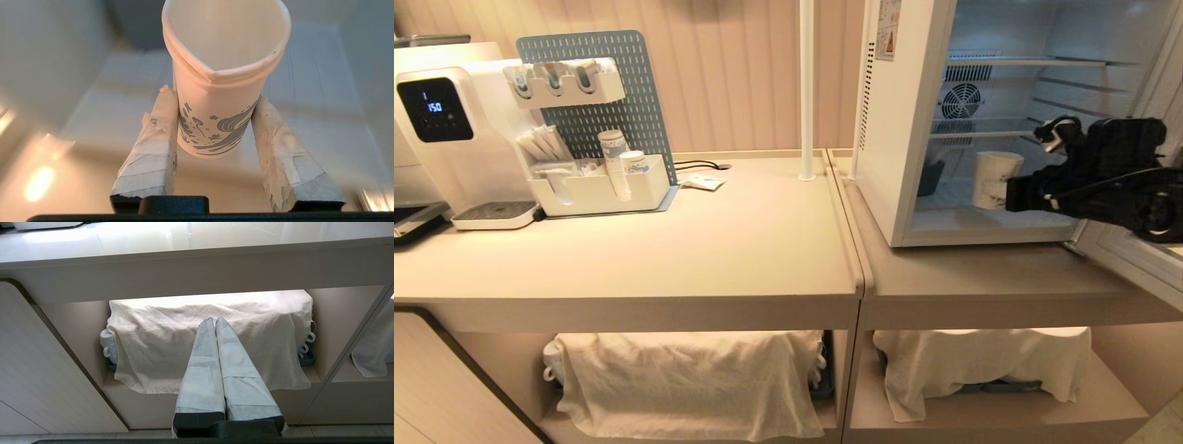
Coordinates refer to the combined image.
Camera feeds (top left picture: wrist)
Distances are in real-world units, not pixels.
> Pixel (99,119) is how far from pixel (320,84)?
0.249 m
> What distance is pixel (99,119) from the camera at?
0.214 m
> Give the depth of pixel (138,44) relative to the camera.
0.264 m
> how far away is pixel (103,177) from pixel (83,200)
0.030 m
